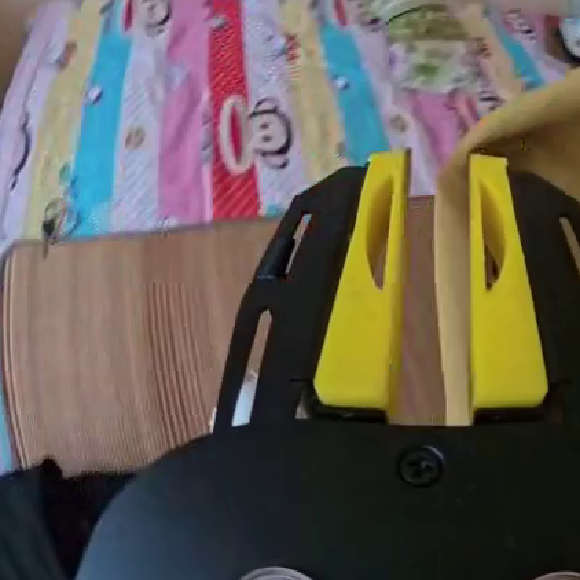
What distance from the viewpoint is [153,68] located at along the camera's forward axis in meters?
0.889

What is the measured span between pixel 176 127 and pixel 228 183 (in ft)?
0.649

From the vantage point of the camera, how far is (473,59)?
89.3 centimetres

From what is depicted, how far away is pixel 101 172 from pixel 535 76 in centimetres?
128.2

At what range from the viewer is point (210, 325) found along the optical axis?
73.5 centimetres

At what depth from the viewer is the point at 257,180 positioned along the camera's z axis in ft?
2.661

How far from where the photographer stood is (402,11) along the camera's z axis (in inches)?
35.81

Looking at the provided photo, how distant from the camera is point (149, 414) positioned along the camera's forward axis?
0.693 metres

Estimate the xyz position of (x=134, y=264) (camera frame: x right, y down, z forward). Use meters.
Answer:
(-0.304, -0.032, 0.760)

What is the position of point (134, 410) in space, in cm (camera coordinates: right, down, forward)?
(-28.5, 22.2, 69.5)

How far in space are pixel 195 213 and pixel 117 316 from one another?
251mm

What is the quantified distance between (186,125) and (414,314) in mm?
640

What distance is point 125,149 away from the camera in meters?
0.827

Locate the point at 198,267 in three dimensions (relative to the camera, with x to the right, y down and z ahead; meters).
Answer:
(-0.174, -0.036, 0.761)

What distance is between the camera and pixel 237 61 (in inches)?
35.43

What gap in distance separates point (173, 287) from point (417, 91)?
77.5cm

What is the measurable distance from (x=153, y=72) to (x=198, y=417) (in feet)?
2.566

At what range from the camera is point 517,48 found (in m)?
0.955
